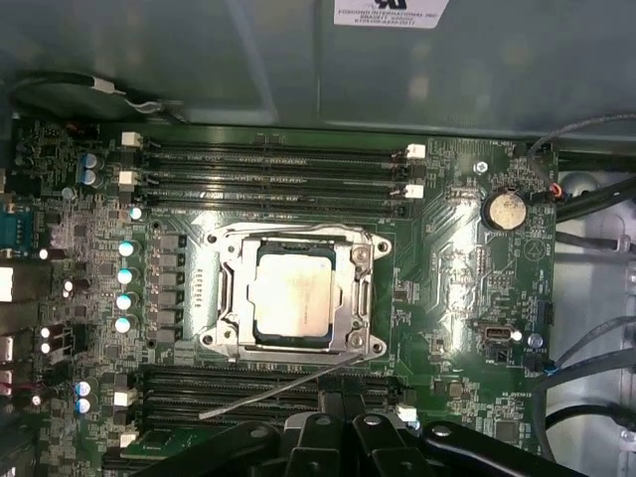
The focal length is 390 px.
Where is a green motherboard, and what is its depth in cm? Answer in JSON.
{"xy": [451, 216], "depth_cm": 22.0}
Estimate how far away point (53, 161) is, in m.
0.221
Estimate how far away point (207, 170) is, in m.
0.218
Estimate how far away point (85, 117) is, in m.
0.218
